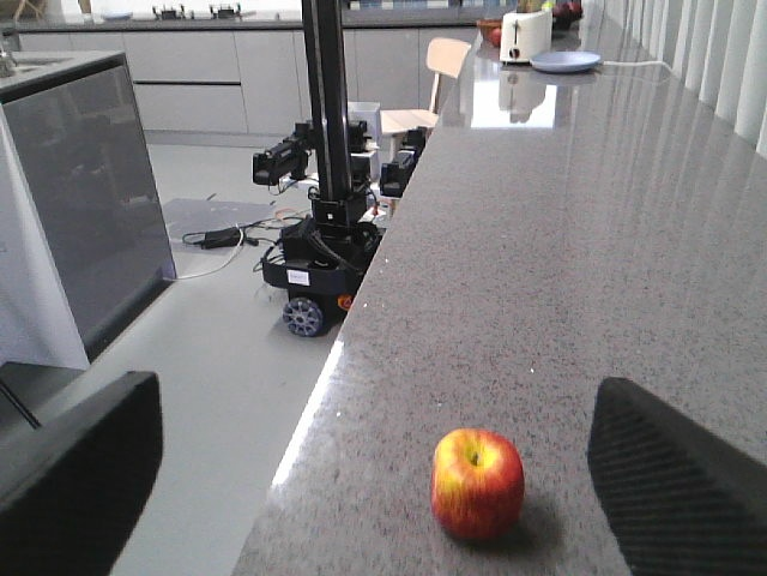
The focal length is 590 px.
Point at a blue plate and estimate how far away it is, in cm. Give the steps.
Position in the image: (563, 60)
Endpoints: (530, 64), (600, 61)
Apparent size = √((600 − 530)² + (64 − 61)²) = 70 px
Physical size ≈ 22.6 cm
Distance from the camera = focal length × physical size ÷ apparent size = 590 × 22.6 ÷ 70 = 190.5 cm
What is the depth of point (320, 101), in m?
2.11
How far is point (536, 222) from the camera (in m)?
0.93
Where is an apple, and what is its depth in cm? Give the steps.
Position in the image: (477, 484)
Endpoints: (430, 484), (524, 484)
Apparent size = 524 − 430 = 94 px
Physical size ≈ 6.5 cm
Distance from the camera = focal length × physical size ÷ apparent size = 590 × 6.5 ÷ 94 = 40.8 cm
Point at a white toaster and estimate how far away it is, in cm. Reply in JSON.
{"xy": [524, 33], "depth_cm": 205.1}
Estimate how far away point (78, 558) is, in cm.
9.3
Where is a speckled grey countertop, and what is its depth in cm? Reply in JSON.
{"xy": [539, 239], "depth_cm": 87.8}
